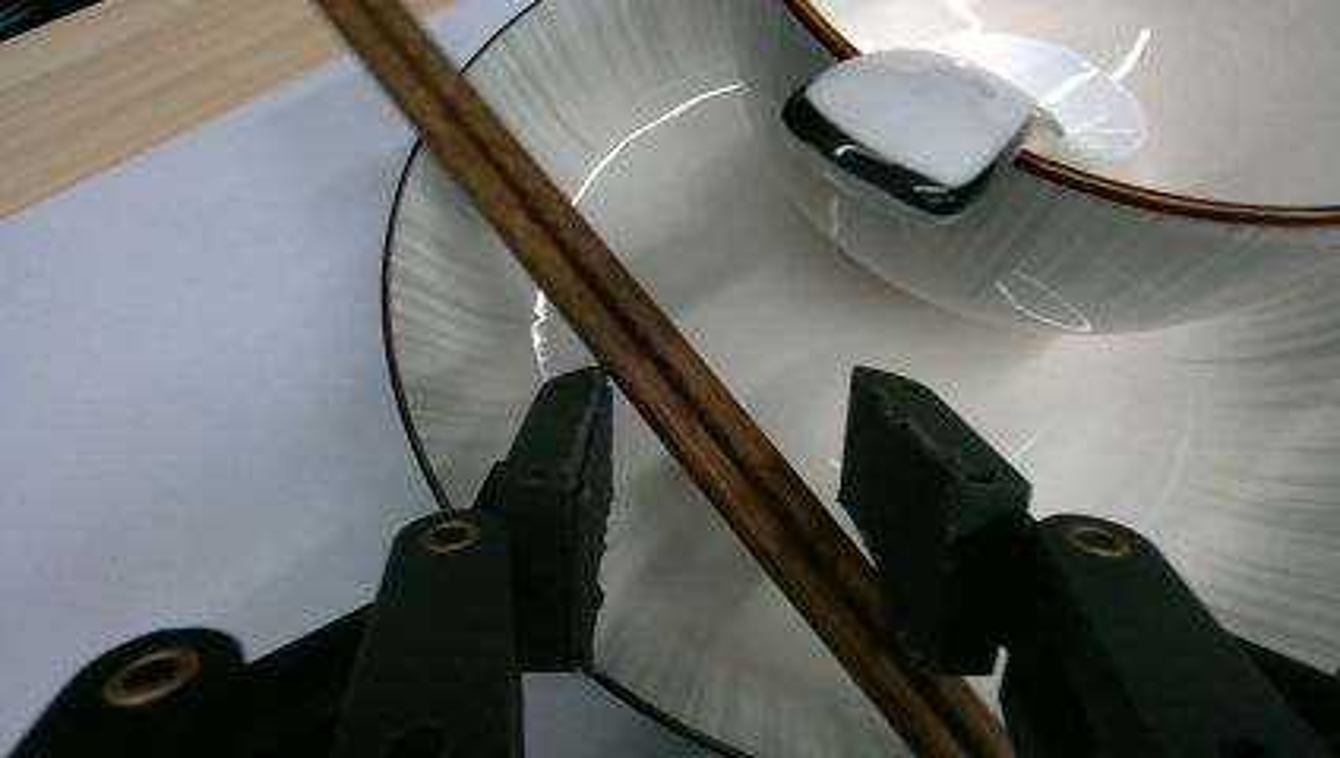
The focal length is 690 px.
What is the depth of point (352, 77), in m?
0.176
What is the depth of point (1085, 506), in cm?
12.6
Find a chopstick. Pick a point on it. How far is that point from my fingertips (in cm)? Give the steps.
Where the fingertips would meet: pixel (728, 424), depth: about 11.4 cm
Chopstick: pixel (756, 491), depth: about 9.4 cm
Ahead = object depth - fingertip depth = 9.4 - 11.4 = -2.0 cm
Right of the fingertips: about 0.2 cm
Down from the fingertips: about 0.8 cm
Total distance = sqrt(ahead^2 + right^2 + down^2) = sqrt((-2.0)^2 + 0.2^2 + 0.8^2) = 2.2 cm
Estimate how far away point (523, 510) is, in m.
0.069
